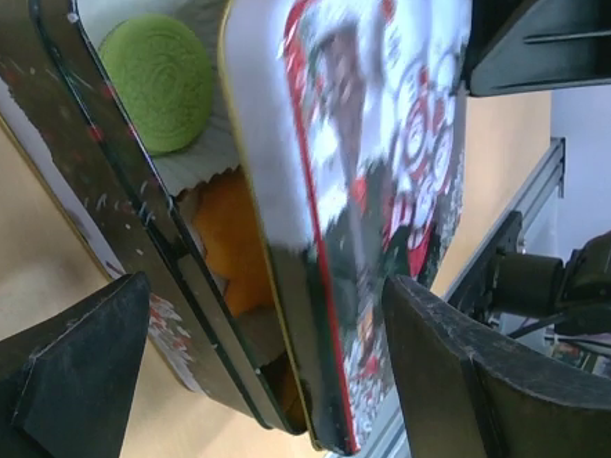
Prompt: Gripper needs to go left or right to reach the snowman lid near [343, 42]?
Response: right

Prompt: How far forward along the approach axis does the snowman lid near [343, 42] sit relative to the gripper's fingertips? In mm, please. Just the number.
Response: 42

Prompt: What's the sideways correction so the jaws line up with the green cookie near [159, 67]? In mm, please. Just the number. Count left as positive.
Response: +35

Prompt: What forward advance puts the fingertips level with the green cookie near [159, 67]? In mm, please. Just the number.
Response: 69

